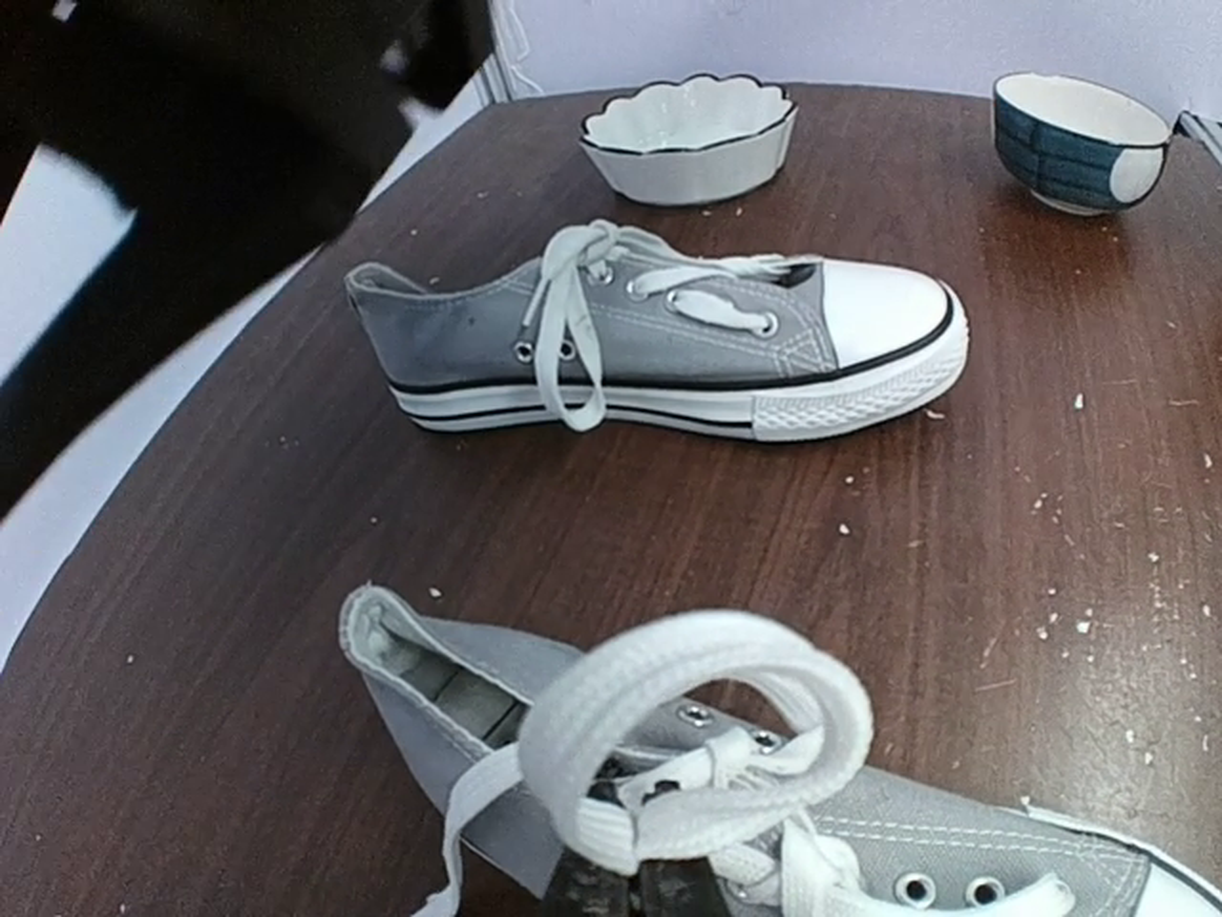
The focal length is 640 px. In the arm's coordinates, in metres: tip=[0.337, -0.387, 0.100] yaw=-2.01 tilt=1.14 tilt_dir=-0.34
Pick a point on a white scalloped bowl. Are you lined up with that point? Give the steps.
White scalloped bowl: at (680, 167)
Spot straight below the gripper: (634, 810)
Error right in the picture ≈ 0.017 m
Error up in the picture ≈ 0.337 m
Picture right, in the arm's axes = (cos(yaw), sin(yaw)) = (cos(-2.01), sin(-2.01)) = (-0.425, -0.905)
Picture up, in the arm's axes = (-sin(yaw), cos(yaw)) = (0.905, -0.425)
Move = error right × picture right + error up × picture up = 0.017 × (-0.425, -0.905) + 0.337 × (0.905, -0.425) = (0.298, -0.159) m
Target = tip + move = (0.337, -0.387) + (0.298, -0.159) = (0.635, -0.546) m
Distance to move = √(0.298² + (-0.159)²) = 0.338 m
Lined up (within 0.02 m)? 0.338 ≥ 0.02, so no
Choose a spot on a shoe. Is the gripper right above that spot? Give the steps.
Shoe: at (617, 325)
Spot straight below the gripper: (634, 810)
Error right in the picture ≈ -0.014 m
Error up in the picture ≈ 0.171 m
Picture right, in the arm's axes = (cos(yaw), sin(yaw)) = (cos(-2.01), sin(-2.01)) = (-0.425, -0.905)
Picture up, in the arm's axes = (-sin(yaw), cos(yaw)) = (0.905, -0.425)
Move = error right × picture right + error up × picture up = -0.014 × (-0.425, -0.905) + 0.171 × (0.905, -0.425) = (0.161, -0.060) m
Target = tip + move = (0.337, -0.387) + (0.161, -0.060) = (0.498, -0.447) m
Distance to move = √(0.161² + (-0.060)²) = 0.172 m
Lined up (within 0.02 m)? 0.172 ≥ 0.02, so no
